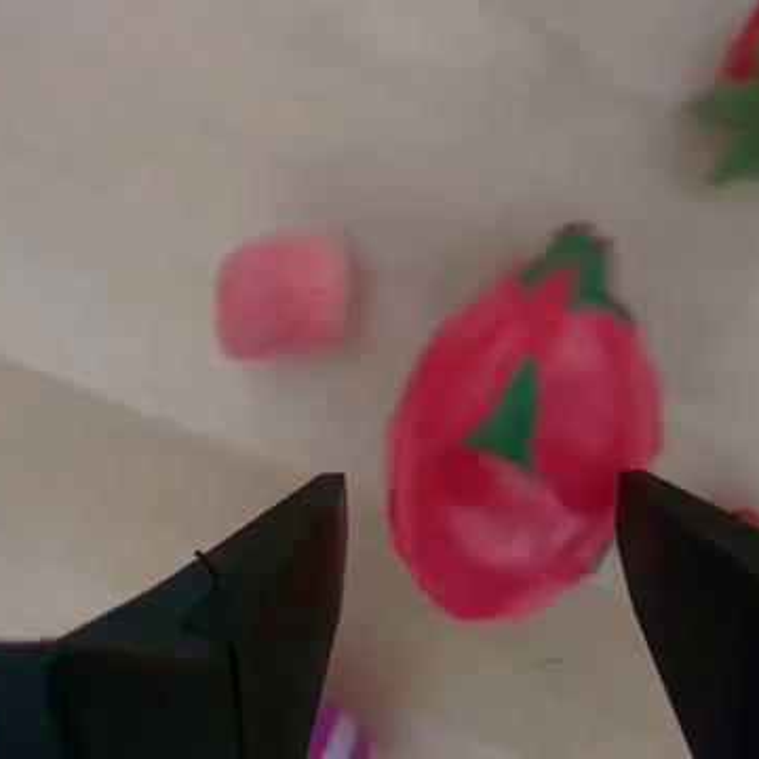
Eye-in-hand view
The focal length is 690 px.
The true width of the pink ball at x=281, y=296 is 1.1 inches.
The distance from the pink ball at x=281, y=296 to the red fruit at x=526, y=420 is 2.2 inches.
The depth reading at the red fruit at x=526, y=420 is 4.4 inches.
